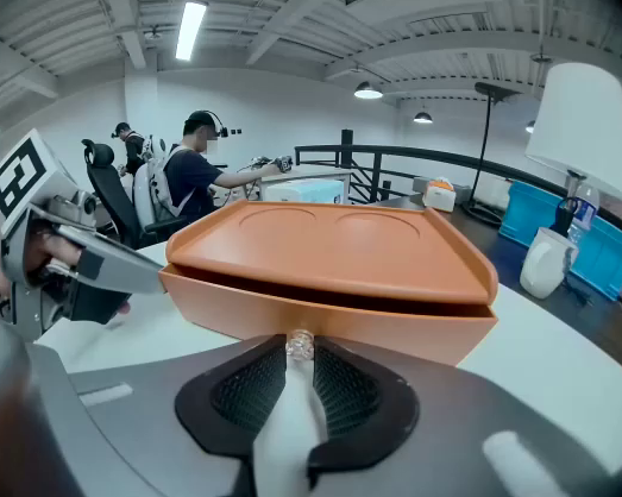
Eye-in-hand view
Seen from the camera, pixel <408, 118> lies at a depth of 421.5 cm.
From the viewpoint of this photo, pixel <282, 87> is 291.6 cm away.
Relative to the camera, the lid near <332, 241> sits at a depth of 14.1 cm.
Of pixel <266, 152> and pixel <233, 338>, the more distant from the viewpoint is pixel <266, 152>.
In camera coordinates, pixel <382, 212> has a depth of 19.9 cm.
